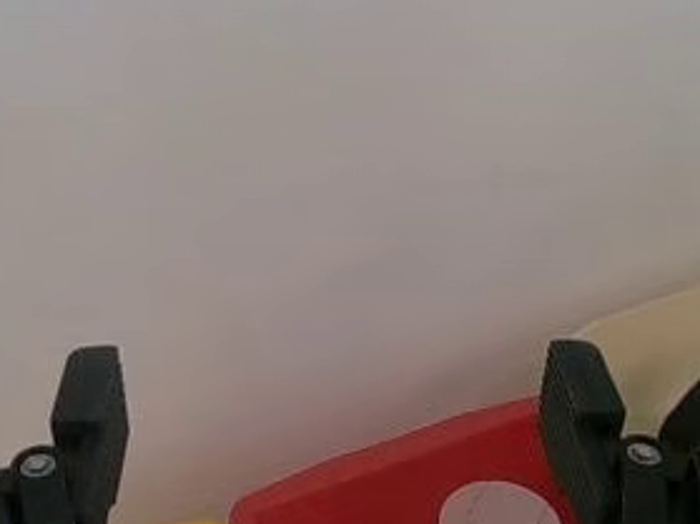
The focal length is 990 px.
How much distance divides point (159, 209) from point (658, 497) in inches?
11.57

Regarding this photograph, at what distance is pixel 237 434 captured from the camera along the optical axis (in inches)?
19.35

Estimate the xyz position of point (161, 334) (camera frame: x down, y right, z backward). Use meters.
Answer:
(0.033, -0.084, -0.441)

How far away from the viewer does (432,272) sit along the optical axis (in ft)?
1.672

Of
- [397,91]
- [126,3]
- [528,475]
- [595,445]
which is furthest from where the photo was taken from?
[528,475]

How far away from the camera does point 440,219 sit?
0.494 meters

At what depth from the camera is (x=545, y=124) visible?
498 millimetres

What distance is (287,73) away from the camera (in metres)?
0.411

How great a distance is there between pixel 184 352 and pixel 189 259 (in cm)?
4.8

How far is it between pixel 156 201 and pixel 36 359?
0.276 feet

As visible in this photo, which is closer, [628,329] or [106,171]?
[106,171]

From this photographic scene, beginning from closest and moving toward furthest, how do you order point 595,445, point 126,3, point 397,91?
1. point 595,445
2. point 126,3
3. point 397,91

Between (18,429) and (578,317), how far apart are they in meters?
0.327

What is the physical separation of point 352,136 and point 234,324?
10.3cm

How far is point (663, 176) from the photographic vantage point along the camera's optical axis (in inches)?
22.19

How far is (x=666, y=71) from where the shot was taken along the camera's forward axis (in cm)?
52.2

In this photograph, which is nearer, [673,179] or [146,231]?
[146,231]

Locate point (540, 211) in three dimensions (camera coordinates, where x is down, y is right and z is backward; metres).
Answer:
(-0.026, 0.101, -0.527)

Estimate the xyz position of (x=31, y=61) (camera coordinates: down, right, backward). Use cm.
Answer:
(-7.3, -11.5, -35.6)

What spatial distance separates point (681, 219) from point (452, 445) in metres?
0.212

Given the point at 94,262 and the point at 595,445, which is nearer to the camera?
the point at 595,445

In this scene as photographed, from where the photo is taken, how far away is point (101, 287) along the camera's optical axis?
1.356 feet

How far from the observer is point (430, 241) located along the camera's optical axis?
1.636 feet
